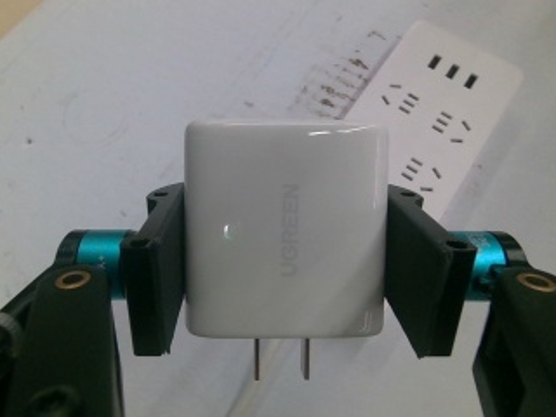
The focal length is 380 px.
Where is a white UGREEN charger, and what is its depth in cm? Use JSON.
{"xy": [285, 178], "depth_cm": 9.1}
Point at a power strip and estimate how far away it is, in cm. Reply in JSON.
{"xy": [442, 87], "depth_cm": 26.1}
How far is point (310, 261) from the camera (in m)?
0.093
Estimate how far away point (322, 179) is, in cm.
9.1
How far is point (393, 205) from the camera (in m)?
0.094
